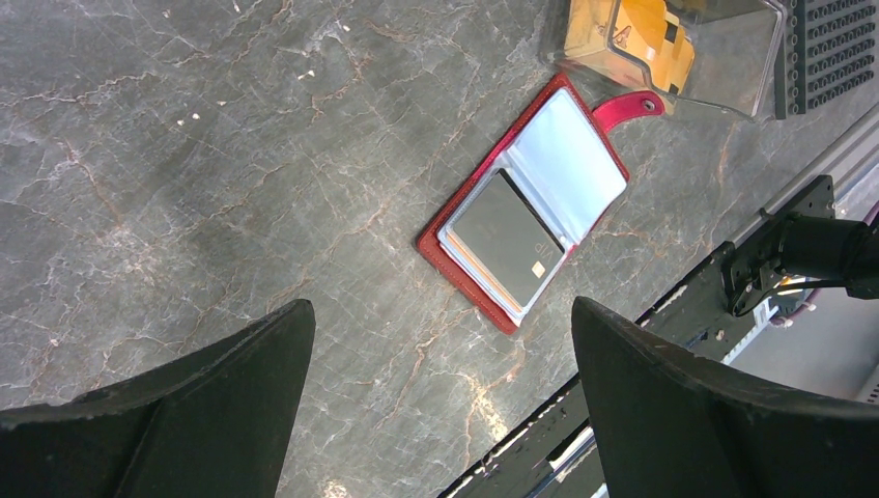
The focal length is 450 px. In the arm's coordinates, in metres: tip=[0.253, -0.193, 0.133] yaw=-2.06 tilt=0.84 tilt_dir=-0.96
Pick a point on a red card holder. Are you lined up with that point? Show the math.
Red card holder: pixel (630, 106)
Going straight down, the gripper lands at: (345, 253)
Gap right in the image ≈ 0.205 m
Gap up in the image ≈ 0.093 m
Image right, in the arm's axes = (cos(yaw), sin(yaw)) = (cos(-2.06), sin(-2.06)) = (-0.470, -0.883)
Image up, in the arm's axes = (-sin(yaw), cos(yaw)) = (0.883, -0.470)
Move = gap right * image right + gap up * image up = 0.205 * (-0.470, -0.883) + 0.093 * (0.883, -0.470) = (-0.014, -0.225) m
Target = tip + move = (0.253, -0.193) + (-0.014, -0.225) = (0.239, -0.418) m
Distance to move = sqrt((-0.014)^2 + (-0.225)^2) = 0.225 m
Lined up (within 0.02 m)? 0.225 >= 0.02, so no
